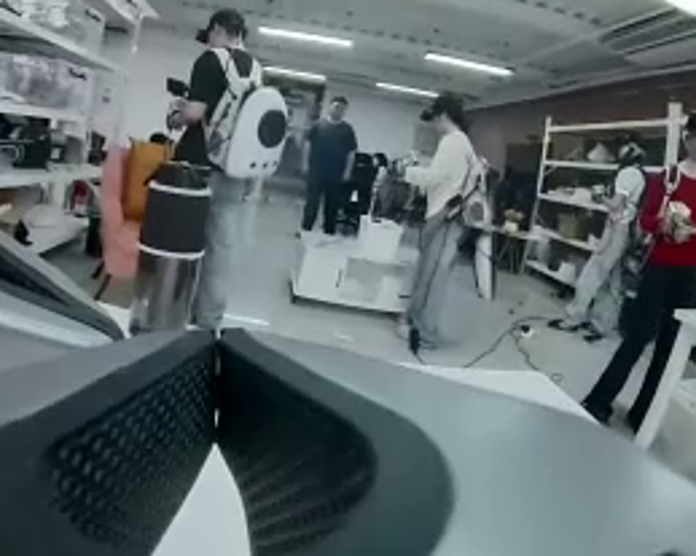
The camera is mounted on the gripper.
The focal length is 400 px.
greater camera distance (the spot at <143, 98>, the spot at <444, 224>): the spot at <143, 98>
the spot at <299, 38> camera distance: 4.7 m
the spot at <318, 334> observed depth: 2.7 m
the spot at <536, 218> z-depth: 5.6 m
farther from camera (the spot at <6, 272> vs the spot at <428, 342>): the spot at <428, 342>
